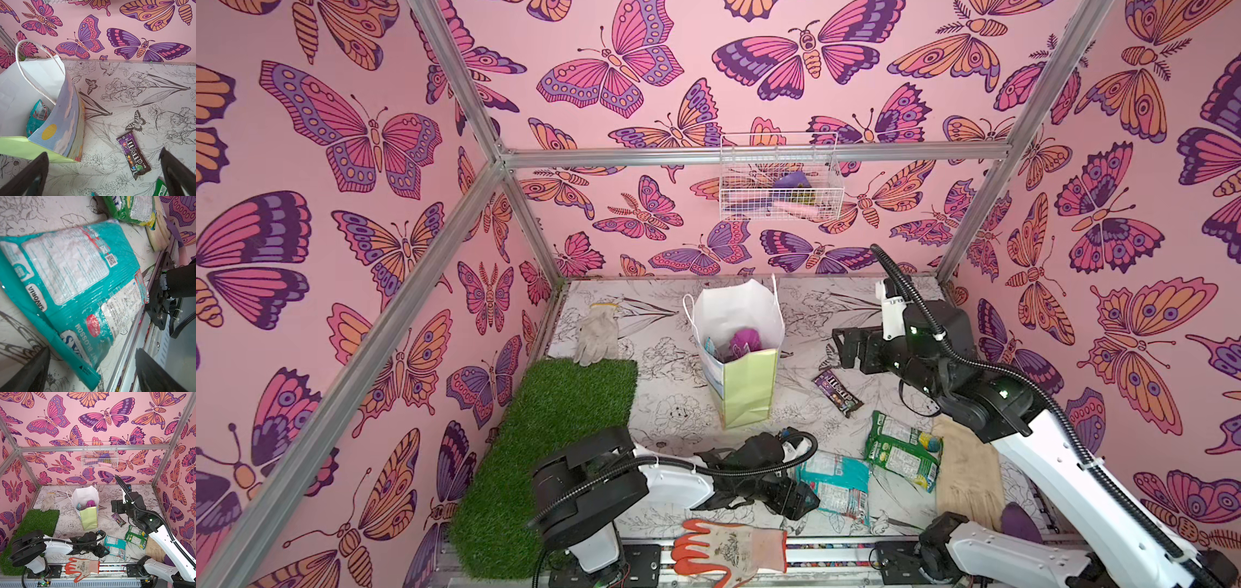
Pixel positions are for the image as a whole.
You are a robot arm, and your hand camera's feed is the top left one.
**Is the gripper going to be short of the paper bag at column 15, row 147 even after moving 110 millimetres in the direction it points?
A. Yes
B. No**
B

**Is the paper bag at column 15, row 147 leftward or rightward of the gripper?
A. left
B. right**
A

